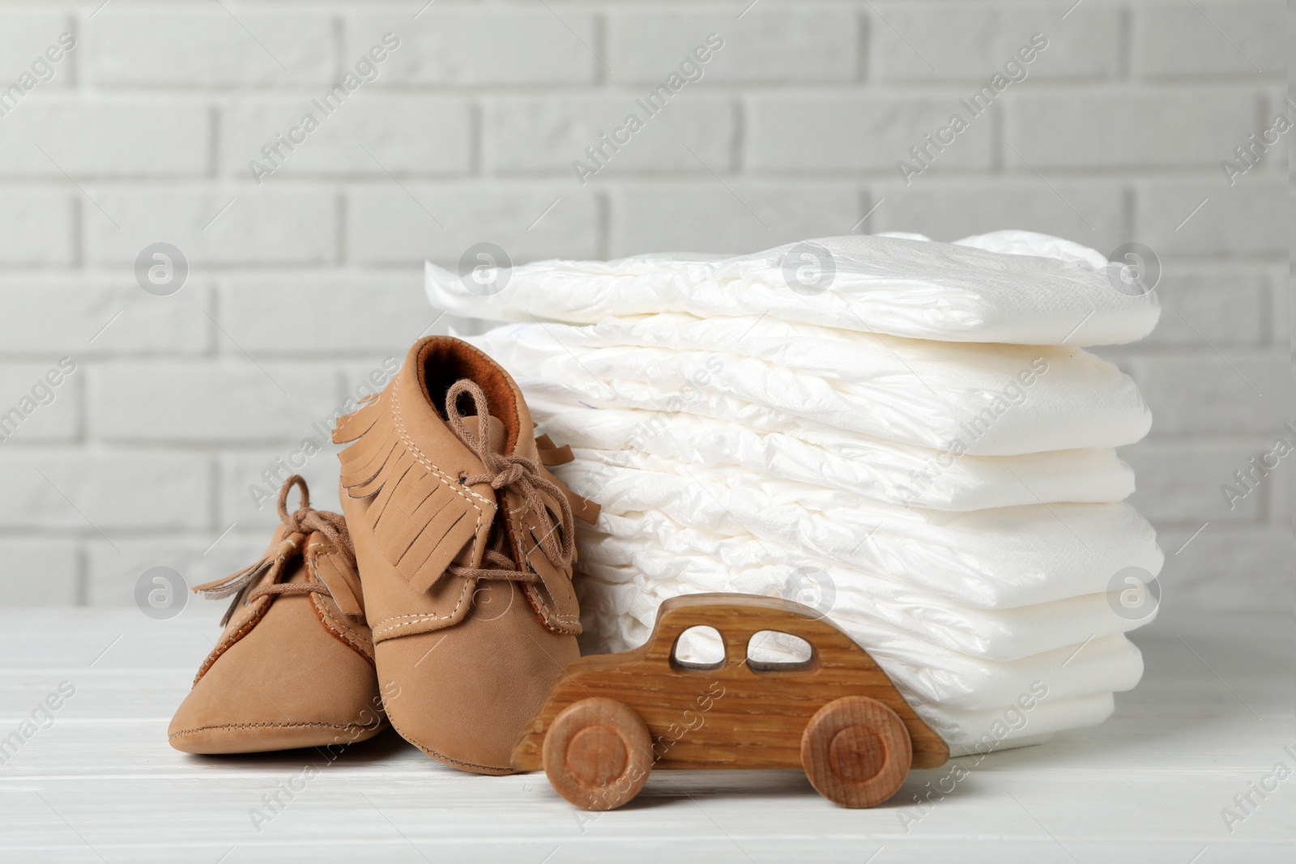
spatial distance the tan leather baby shoe at (462, 555) to the folded diaper at (852, 293) - 119 mm
the tan leather baby shoe at (462, 555) camera distance - 392 mm
spatial distance the stack of diapers at (853, 453) to the wooden toy car at (730, 710) - 72 mm
depth at the stack of diapers - 391 mm
